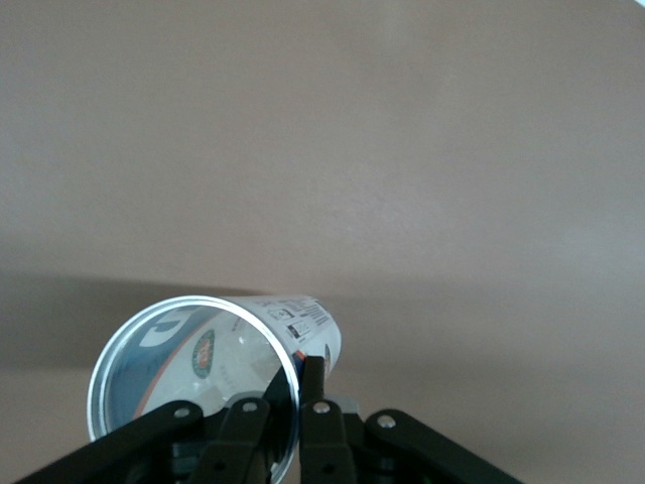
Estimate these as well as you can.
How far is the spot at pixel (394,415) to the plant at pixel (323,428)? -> not visible
How far does the spot at pixel (555,135) sit from the spot at pixel (238,31)? -> 15.6 inches
How far away does the spot at pixel (33,150) sit from the point where this was shot? -> 12.3 inches
Locate the can and estimate the distance from the camera (inches). -> (203,348), 7.6 inches
